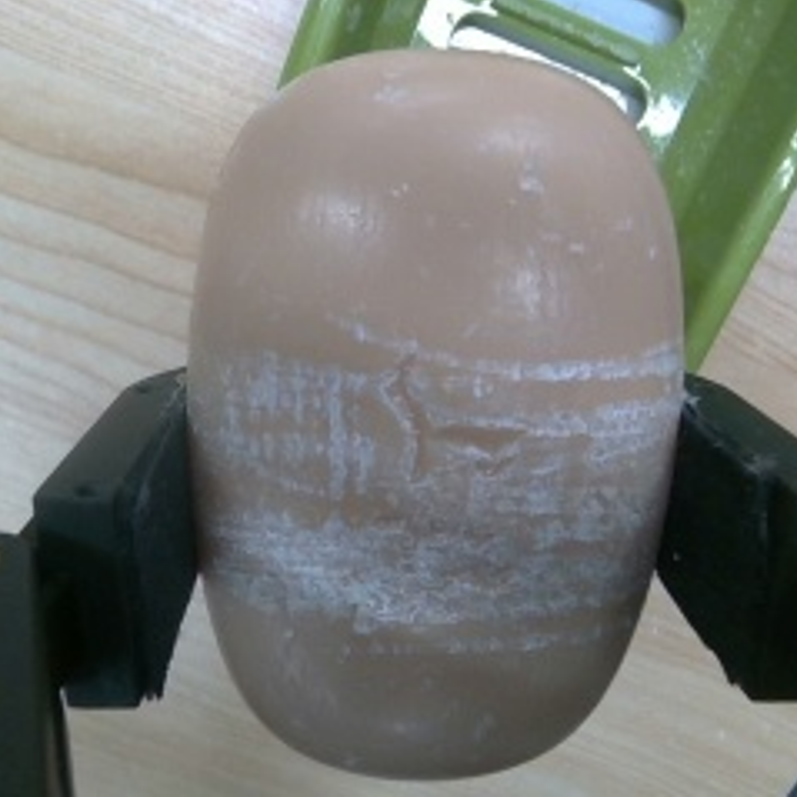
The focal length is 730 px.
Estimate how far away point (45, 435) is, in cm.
18.5
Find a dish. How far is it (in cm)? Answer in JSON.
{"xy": [741, 148], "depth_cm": 14.8}
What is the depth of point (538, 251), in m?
0.066
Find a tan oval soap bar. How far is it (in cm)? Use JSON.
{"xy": [431, 411], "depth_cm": 6.7}
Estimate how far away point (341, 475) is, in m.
0.072
